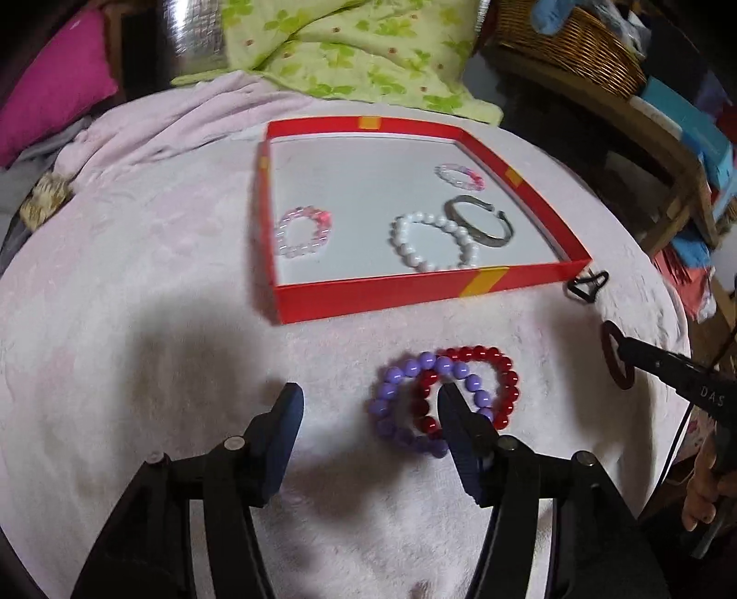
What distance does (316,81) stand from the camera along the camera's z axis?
475 millimetres

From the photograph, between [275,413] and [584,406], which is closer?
[275,413]

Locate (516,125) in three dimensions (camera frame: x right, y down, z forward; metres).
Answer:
(0.595, -0.765, 0.827)

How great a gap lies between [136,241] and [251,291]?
0.13 meters

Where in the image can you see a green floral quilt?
[345,50]

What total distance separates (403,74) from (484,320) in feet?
2.38

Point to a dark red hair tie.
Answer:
[615, 358]

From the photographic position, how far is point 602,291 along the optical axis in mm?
223

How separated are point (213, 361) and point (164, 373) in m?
0.03

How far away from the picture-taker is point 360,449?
123mm

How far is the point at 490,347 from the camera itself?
0.16m

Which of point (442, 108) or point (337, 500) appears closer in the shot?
point (337, 500)

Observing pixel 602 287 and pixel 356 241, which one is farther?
pixel 602 287

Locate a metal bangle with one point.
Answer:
(483,222)

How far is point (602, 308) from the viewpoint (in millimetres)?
206

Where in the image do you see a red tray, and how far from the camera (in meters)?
(414, 289), 0.155 meters

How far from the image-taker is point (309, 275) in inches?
6.67

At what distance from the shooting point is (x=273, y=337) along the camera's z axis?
148 mm

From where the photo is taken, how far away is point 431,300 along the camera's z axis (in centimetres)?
17.1

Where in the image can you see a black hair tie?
(588, 282)

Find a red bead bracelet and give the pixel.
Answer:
(501,374)

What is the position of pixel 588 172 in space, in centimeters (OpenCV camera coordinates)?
(71.2, -46.4, 61.4)

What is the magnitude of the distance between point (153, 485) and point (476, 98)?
121.0 cm
